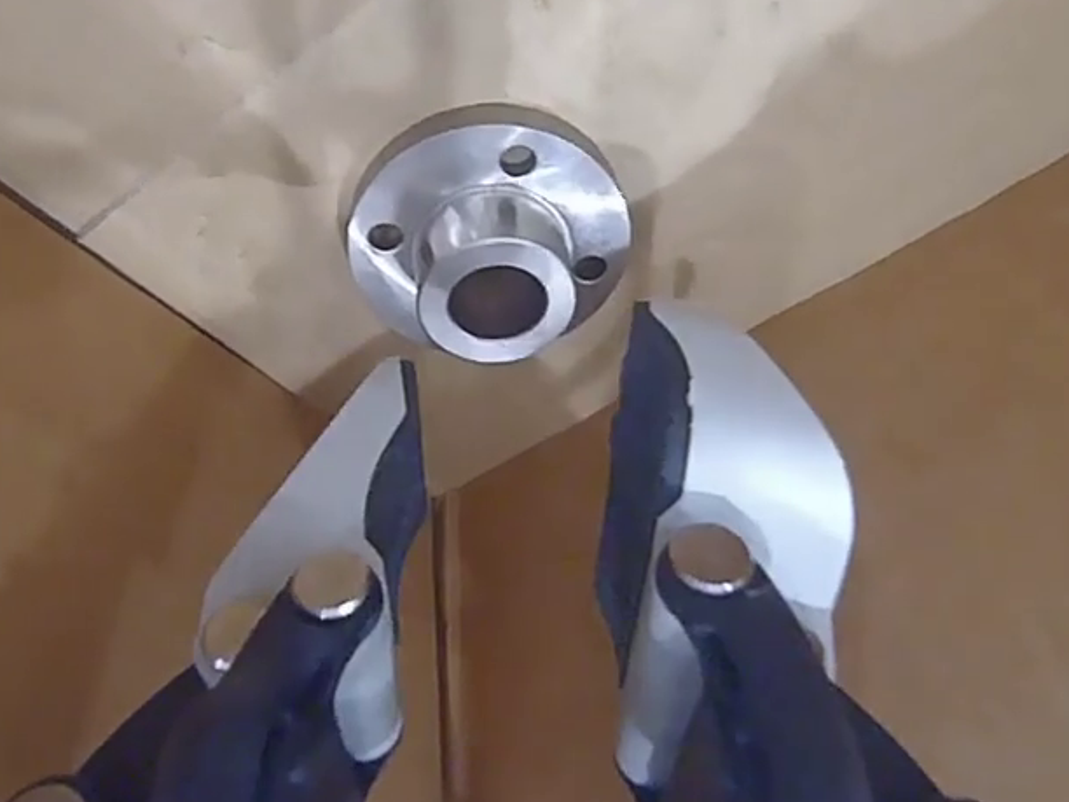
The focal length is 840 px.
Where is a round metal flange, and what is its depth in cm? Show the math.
Pixel: (486, 233)
Edges: (374, 308), (601, 157)
Size in the image = sqrt((601 - 374)^2 + (308 - 157)^2) = 273 px
Physical size ≈ 5.4 cm
Distance = focal length * physical size / size in the image = 840 * 5.4 / 273 = 16.6 cm
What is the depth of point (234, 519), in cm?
16.7
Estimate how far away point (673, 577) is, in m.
0.089
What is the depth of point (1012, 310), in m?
0.159
